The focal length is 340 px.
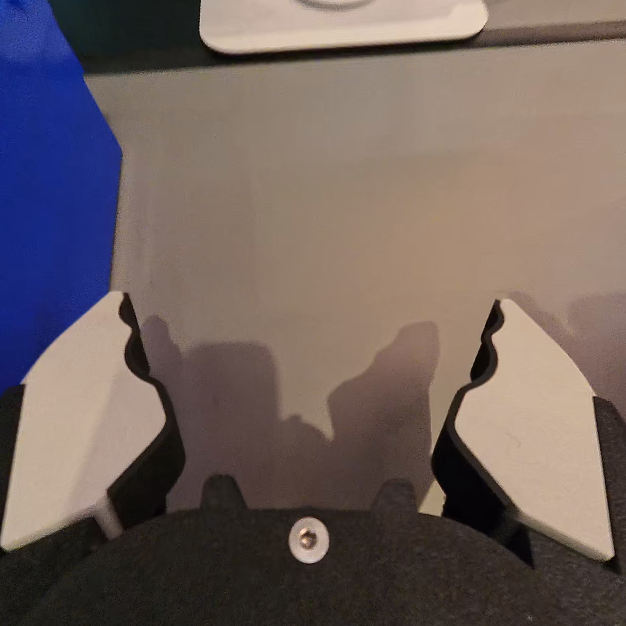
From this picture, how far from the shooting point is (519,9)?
266mm

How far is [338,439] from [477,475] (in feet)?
0.35

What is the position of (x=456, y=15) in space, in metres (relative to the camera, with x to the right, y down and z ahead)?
(0.114, -0.235, 0.260)

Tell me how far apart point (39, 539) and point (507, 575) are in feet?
0.23

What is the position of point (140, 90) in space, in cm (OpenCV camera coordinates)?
(-12.5, -16.2, 24.1)

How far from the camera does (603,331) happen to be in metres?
0.18

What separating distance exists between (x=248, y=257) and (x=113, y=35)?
9.16 inches

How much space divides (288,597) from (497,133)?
27.1 centimetres

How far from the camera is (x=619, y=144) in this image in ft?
0.72

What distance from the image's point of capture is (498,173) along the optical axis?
0.702ft

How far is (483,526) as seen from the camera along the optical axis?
0.07 m

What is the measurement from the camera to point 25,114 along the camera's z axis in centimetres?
13.1

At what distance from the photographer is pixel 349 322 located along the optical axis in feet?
0.60

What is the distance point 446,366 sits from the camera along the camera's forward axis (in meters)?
0.18

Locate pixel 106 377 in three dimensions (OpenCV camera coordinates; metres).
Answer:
(-0.049, 0.015, 0.081)

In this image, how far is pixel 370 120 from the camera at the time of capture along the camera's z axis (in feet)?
0.76

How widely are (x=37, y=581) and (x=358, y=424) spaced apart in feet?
0.44
